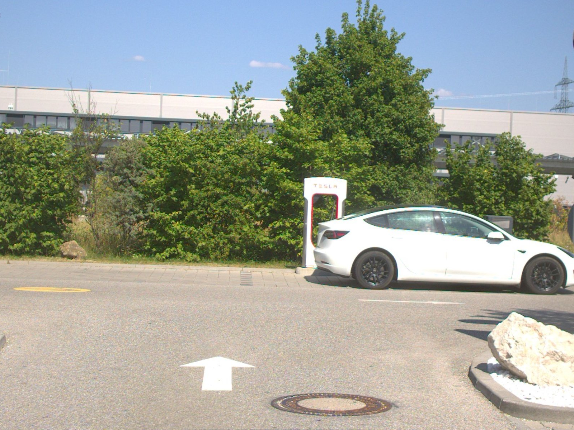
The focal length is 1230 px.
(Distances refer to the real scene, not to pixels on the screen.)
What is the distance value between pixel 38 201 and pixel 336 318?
13.0 meters

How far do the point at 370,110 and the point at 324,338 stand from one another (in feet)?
53.4

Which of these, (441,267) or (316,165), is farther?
(316,165)

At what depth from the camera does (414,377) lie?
30.1ft

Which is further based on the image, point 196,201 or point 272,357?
point 196,201

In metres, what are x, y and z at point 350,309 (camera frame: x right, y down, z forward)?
(0.78, 1.15, 15.13)

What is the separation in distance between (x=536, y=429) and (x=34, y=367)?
397cm

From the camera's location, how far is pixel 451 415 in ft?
25.6

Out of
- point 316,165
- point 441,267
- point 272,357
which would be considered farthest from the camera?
point 316,165

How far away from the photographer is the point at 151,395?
8321 millimetres

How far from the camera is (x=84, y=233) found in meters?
28.2

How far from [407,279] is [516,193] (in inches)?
224

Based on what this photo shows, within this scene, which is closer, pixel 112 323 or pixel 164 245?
pixel 112 323

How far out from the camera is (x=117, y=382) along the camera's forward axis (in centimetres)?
871

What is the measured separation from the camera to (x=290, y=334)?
463 inches

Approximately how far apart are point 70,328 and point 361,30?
1818 cm

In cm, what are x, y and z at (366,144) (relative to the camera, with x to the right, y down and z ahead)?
(162, -144, 2519)

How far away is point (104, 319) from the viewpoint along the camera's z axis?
1241 centimetres

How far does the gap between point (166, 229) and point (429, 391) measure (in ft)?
55.3

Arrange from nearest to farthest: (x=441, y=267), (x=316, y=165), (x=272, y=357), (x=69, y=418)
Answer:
(x=69, y=418), (x=272, y=357), (x=441, y=267), (x=316, y=165)

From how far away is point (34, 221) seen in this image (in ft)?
81.7

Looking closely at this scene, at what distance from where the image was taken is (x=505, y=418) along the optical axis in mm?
7770

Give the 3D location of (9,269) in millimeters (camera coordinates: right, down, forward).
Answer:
(-4881, 954, 21581)
